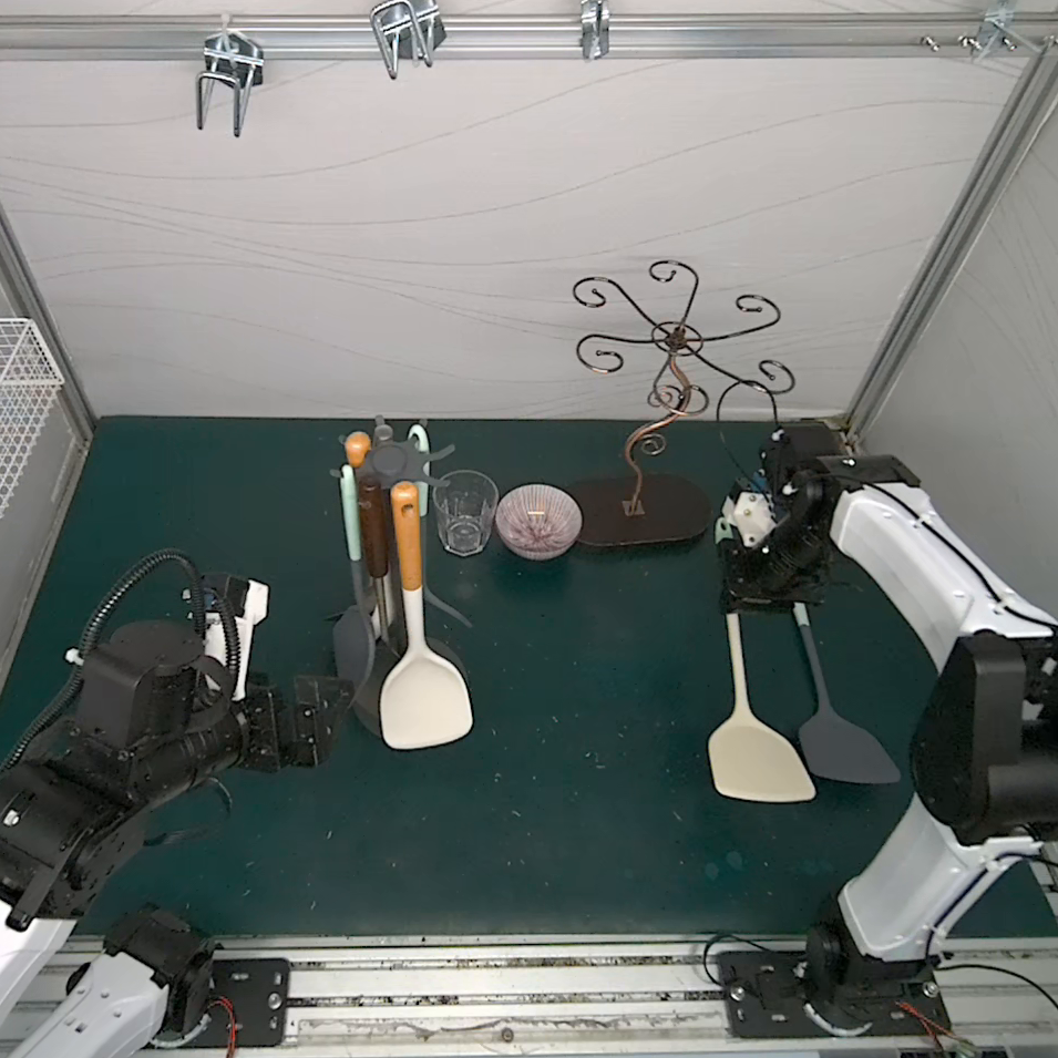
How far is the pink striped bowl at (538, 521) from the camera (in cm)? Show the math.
Real size ≈ 11.0 cm
Edge pixels: (509, 492), (568, 550)
Size in pixels = √((568 − 509)² + (550 − 492)²) = 83 px
Focal length ≈ 810 px
Distance = focal length × real size / size in pixels = 810 × 11.0 / 83 = 107.3 cm
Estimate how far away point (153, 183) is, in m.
0.967
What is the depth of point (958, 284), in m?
1.046
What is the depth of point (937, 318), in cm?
109.5
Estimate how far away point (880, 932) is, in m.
0.625
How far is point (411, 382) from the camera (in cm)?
119.6
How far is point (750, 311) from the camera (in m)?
0.904
